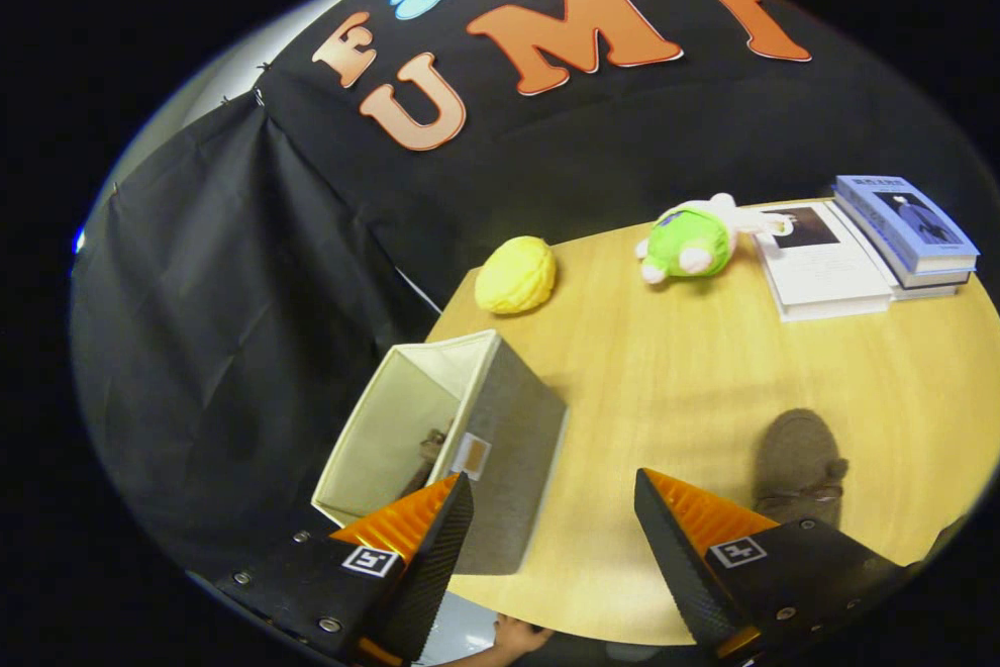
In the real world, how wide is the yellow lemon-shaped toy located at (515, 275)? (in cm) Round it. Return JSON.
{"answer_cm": 14}

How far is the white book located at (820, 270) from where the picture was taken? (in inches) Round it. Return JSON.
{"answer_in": 13}

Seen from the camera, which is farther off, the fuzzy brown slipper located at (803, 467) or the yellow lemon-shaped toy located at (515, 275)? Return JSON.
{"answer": "yellow lemon-shaped toy"}

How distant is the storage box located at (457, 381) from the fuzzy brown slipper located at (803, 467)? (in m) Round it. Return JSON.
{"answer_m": 0.39}

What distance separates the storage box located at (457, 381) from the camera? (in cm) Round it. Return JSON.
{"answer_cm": 40}

